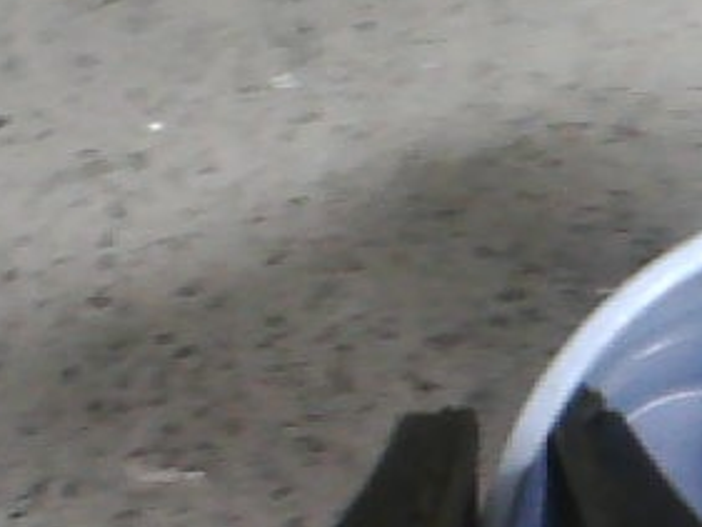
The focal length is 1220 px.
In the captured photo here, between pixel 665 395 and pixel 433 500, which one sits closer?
pixel 433 500

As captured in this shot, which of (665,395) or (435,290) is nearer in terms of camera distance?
(665,395)

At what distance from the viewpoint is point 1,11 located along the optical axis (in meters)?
0.225

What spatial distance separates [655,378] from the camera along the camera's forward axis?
17.7 centimetres

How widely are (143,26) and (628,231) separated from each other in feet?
0.316

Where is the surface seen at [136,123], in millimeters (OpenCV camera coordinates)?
(-38, -25, 223)

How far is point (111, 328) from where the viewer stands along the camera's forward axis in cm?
21.8

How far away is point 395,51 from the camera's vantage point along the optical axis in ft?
0.748

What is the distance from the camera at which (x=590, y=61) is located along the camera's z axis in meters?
0.230

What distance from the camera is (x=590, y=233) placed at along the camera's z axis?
0.225 m

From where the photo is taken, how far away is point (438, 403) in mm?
220

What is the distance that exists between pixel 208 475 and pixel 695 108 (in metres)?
0.113

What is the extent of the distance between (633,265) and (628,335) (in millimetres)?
98

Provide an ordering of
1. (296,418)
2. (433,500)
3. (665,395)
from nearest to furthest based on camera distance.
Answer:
1. (433,500)
2. (665,395)
3. (296,418)

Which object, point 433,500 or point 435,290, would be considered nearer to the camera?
point 433,500

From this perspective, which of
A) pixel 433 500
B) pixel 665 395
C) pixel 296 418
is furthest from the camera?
pixel 296 418

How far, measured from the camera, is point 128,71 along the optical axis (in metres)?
0.225

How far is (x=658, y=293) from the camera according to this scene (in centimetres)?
11.9

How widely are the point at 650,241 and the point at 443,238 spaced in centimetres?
4.0

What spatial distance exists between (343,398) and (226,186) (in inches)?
1.70

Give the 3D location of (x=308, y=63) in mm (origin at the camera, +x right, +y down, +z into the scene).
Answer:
(-8, -37, 227)

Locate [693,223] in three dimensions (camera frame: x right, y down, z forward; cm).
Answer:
(6.5, -0.7, 22.7)

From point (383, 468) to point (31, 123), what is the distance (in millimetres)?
137
